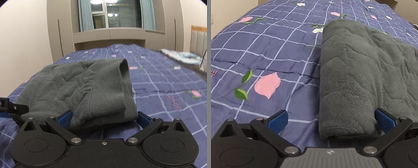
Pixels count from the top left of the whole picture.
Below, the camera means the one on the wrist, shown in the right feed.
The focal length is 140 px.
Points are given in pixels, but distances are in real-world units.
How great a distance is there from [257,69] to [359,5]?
2.841 feet

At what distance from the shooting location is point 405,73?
0.596 feet

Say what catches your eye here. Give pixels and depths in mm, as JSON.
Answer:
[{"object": "grey fleece pants", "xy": [380, 73], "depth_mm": 170}, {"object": "blue checked bedspread", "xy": [257, 47], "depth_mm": 266}]

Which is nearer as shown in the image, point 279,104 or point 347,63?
point 347,63

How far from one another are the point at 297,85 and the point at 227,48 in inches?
7.48

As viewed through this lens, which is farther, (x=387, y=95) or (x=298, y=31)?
(x=298, y=31)

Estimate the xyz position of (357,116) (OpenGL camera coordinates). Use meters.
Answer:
(0.043, -0.033, -0.127)

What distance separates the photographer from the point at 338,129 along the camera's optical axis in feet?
0.413

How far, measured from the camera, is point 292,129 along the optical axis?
0.530 ft

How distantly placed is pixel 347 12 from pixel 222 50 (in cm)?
56.9

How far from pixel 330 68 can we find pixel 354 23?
0.464 ft

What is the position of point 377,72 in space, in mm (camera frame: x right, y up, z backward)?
(85, 15, -166)

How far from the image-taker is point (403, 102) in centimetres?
15.1

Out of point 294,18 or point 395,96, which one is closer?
point 395,96

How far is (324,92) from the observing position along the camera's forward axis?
0.155 meters

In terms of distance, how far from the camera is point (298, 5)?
513mm

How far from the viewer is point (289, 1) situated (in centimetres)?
55.9

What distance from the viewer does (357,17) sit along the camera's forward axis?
1.809 ft
